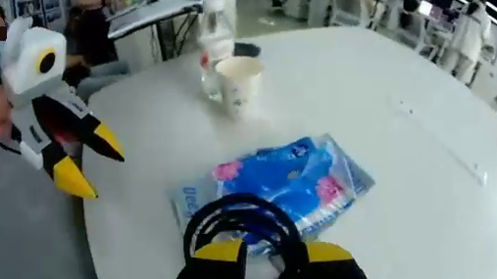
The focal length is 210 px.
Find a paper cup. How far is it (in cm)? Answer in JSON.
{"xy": [241, 78], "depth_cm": 26.4}
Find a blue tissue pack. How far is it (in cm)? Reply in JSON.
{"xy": [307, 176], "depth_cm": 20.9}
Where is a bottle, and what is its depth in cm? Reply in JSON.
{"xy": [215, 33], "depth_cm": 27.4}
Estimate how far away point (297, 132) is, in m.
0.31
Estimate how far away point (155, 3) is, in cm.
53.0
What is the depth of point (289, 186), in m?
0.20
